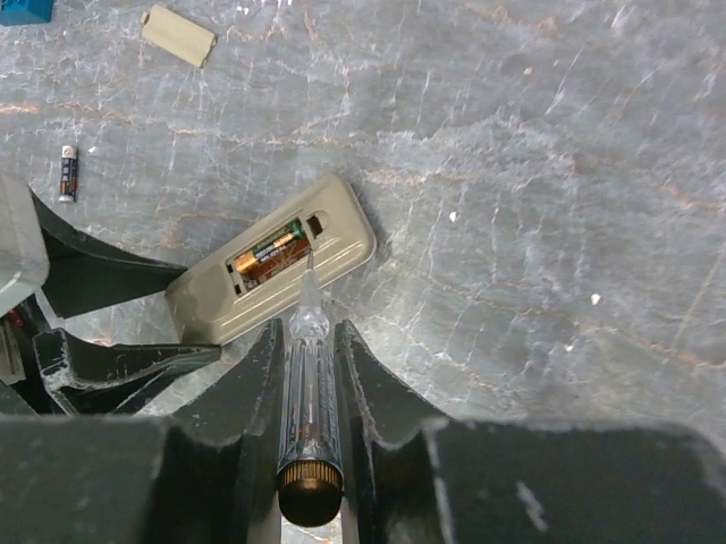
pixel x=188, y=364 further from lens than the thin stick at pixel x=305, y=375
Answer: yes
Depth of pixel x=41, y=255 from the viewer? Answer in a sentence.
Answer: Pixel x=41, y=255 sits about 0.139 m away.
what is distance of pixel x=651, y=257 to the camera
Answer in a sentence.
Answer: It's 0.214 m away.
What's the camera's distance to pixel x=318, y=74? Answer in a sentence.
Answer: It's about 0.277 m away.
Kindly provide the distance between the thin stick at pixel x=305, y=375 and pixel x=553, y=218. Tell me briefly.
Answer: Best guess: 0.156 m.
